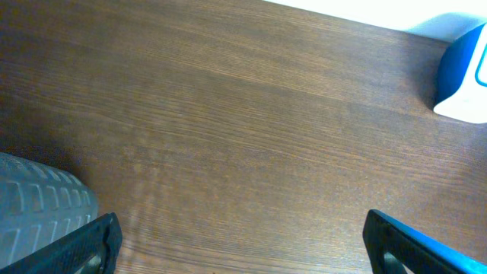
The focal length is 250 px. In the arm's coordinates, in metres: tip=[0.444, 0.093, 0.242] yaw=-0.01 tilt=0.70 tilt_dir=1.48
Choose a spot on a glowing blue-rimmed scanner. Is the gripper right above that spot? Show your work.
Glowing blue-rimmed scanner: pixel (462, 71)
Where the gripper would land: (230, 205)
Gap right in the picture ≈ 0.324 m
Gap up in the picture ≈ 0.190 m
Picture right, in the arm's axes = (cos(yaw), sin(yaw)) = (cos(-0.01), sin(-0.01)) = (1.000, -0.010)
Picture up, in the arm's axes = (-sin(yaw), cos(yaw)) = (0.010, 1.000)
Move = gap right * picture right + gap up * picture up = 0.324 * (1.000, -0.010) + 0.190 * (0.010, 1.000) = (0.326, 0.187) m
Target = tip + move = (0.444, 0.093) + (0.326, 0.187) = (0.770, 0.280) m
Length of the move = sqrt(0.326^2 + 0.187^2) = 0.376 m
Lined up (within 0.02 m)? 0.376 >= 0.02, so no
